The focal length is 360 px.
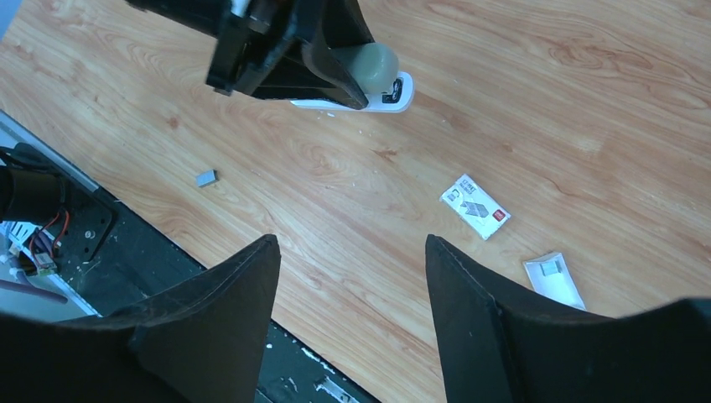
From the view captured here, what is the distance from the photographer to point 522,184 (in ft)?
1.055

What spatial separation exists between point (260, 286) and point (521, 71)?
32.1 centimetres

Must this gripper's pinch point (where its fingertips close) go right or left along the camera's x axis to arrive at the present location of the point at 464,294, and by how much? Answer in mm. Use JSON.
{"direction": "right", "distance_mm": 35}

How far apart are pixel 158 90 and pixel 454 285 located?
46.0cm

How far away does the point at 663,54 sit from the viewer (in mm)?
304

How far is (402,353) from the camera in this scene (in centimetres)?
33.2

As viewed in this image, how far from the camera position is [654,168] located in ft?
0.973

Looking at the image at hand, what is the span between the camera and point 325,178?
37.1 centimetres

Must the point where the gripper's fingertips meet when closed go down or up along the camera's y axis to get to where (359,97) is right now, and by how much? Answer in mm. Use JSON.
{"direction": "up", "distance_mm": 84}

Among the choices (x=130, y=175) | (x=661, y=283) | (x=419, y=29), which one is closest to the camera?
(x=661, y=283)

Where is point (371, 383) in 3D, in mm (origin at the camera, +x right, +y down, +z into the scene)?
(18, 172, 336)

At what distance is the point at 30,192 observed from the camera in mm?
405

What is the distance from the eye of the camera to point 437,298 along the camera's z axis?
4.84 inches

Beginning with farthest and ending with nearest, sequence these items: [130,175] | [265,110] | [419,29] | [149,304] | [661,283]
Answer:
[130,175], [265,110], [419,29], [661,283], [149,304]

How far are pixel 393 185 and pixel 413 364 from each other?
0.167 metres

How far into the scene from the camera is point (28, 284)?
1.463ft

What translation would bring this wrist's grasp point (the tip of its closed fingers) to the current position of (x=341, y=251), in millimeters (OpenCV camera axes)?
(-4, 33, 208)

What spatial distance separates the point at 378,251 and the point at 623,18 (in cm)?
30.2

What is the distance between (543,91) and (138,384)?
1.192ft

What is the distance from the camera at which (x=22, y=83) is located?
19.86 inches

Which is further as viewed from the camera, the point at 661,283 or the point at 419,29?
the point at 419,29

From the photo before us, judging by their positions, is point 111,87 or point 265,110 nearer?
point 265,110

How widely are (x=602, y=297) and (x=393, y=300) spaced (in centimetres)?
17.5

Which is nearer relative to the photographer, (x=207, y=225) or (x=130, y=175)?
(x=207, y=225)

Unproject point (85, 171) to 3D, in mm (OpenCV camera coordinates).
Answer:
(-342, -36, 457)

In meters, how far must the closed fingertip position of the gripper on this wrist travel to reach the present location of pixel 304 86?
0.115

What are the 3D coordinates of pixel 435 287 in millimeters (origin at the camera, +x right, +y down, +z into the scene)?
(29, 31, 126)
